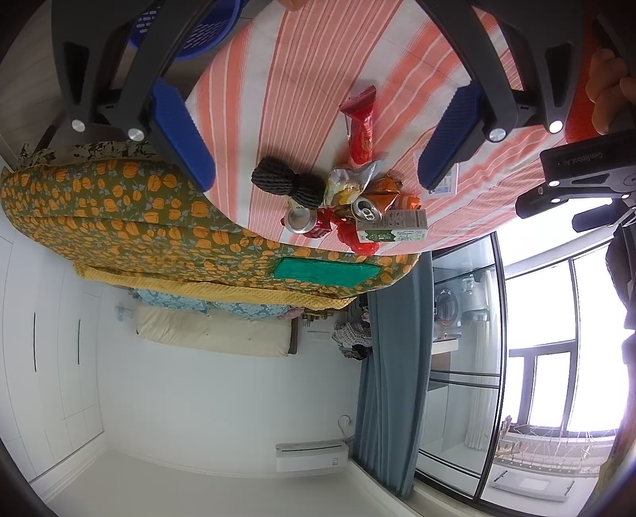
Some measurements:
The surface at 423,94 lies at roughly twenty centimetres from the camera.
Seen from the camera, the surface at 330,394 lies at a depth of two hundred fifty-one centimetres.
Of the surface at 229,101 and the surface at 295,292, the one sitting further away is the surface at 295,292.
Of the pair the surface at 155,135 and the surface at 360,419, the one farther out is the surface at 360,419.
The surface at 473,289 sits two hundred sixty centimetres from the camera.
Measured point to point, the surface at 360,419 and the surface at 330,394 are fifty-two centimetres apart.
